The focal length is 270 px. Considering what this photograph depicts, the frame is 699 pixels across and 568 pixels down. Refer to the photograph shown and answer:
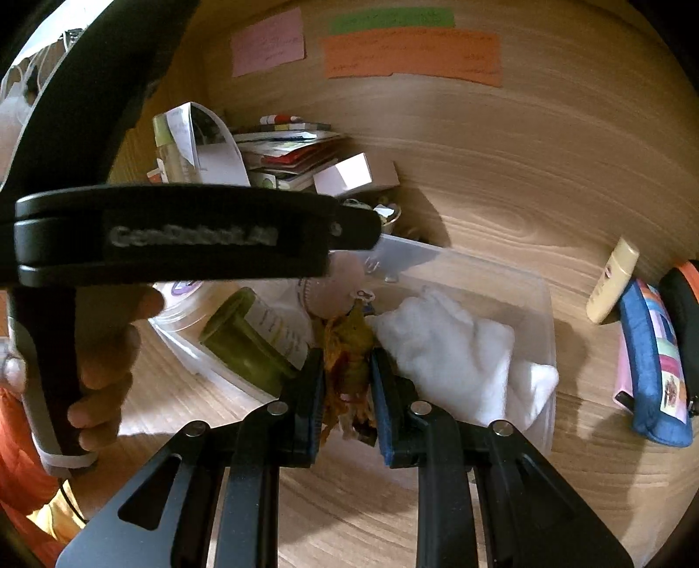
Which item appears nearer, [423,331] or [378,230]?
[423,331]

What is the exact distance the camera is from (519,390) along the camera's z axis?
0.326 ft

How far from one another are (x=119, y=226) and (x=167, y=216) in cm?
1.1

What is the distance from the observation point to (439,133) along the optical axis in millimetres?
246

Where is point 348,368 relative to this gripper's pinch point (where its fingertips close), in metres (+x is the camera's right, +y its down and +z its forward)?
(0.000, -0.004, -0.020)

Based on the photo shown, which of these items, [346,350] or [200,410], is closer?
[346,350]

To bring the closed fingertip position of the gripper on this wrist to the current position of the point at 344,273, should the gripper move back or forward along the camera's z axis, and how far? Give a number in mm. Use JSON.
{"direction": "forward", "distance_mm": 74}

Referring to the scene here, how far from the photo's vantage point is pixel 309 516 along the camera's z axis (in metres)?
0.125

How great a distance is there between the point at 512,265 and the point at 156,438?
1.363 ft

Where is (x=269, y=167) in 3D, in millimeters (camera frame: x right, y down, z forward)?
(-82, -133, 261)

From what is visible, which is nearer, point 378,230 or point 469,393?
point 469,393

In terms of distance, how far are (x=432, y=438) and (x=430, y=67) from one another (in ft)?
1.027

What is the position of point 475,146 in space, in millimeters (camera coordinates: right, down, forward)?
(139, -154, 234)

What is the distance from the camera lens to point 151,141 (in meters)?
0.301

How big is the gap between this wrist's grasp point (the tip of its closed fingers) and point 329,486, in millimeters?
91

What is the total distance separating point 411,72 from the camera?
0.214 metres

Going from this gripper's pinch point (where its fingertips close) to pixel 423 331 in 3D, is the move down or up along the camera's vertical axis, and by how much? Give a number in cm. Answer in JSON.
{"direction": "up", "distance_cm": 2.1}

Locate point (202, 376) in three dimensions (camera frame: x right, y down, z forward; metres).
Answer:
(-0.128, 0.076, 0.207)

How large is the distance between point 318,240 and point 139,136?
17.81 inches

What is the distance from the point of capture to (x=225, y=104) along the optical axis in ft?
1.159

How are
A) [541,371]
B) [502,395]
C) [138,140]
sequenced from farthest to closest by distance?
[138,140] → [541,371] → [502,395]

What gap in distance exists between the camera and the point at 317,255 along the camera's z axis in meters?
0.061

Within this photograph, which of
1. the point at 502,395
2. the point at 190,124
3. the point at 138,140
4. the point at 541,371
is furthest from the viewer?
the point at 138,140

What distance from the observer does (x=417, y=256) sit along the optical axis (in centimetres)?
21.0

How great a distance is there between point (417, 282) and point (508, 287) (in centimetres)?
7.8

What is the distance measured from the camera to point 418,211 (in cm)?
32.1

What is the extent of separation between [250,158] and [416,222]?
0.702 ft
